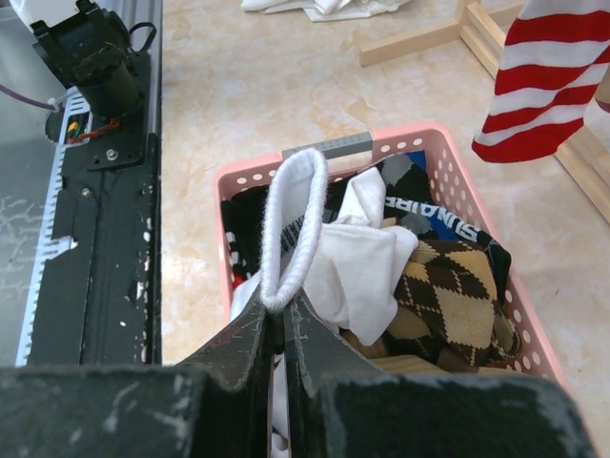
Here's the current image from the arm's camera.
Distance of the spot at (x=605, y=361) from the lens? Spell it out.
three hundred thirty-seven millimetres

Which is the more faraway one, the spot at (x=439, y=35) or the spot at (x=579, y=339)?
the spot at (x=439, y=35)

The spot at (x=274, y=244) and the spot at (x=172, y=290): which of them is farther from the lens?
the spot at (x=172, y=290)

